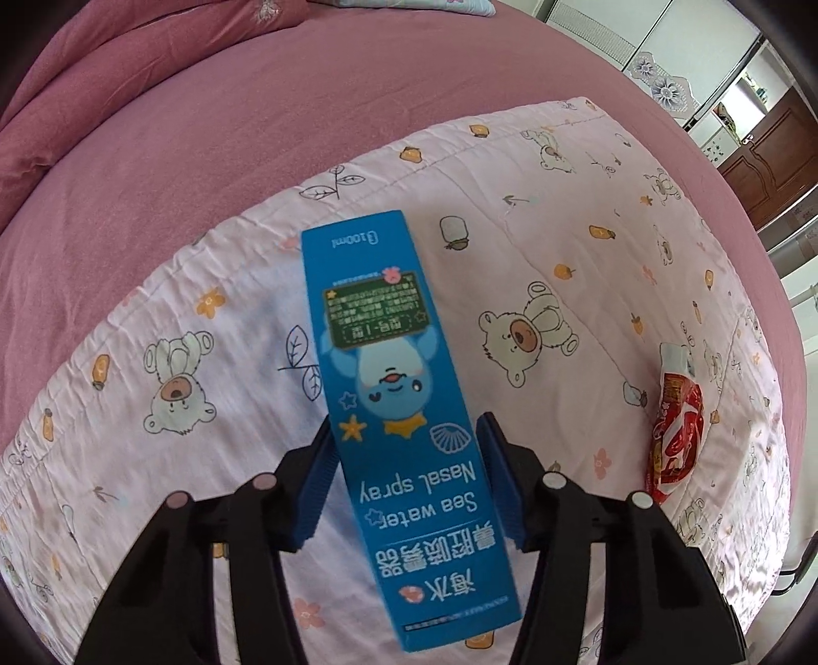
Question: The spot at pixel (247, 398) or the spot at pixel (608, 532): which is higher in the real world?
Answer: spot at pixel (608, 532)

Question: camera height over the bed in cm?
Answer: 14.2

